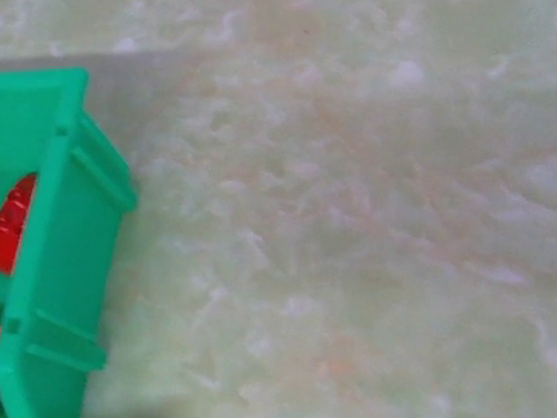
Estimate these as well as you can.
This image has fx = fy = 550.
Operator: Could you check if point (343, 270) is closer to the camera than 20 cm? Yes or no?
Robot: No
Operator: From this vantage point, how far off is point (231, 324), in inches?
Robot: 10.8 in
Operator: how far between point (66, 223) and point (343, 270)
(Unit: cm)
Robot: 13.4 cm
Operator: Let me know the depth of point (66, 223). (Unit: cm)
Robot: 24.6 cm
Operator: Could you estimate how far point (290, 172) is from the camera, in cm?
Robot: 30.7 cm
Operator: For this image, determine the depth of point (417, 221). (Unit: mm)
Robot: 281 mm
